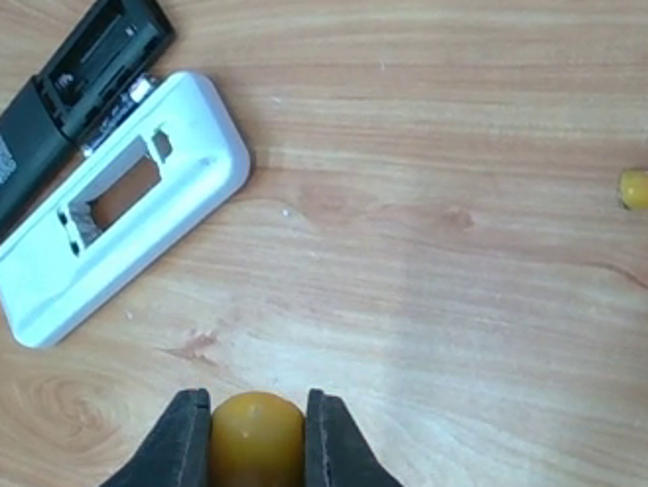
Q: How far does the surface at (x=398, y=363) lie from the point of view of this shot, in centimetres? Leave out the unit.
A: 27.5
Q: What's the depth of the surface at (x=570, y=482) in this frame, in centimetres? Leave out the unit.
A: 24.6
Q: How far away does the surface at (x=347, y=36) sit from the point where this was shot, in centimetres? Leave out the unit.
A: 29.2
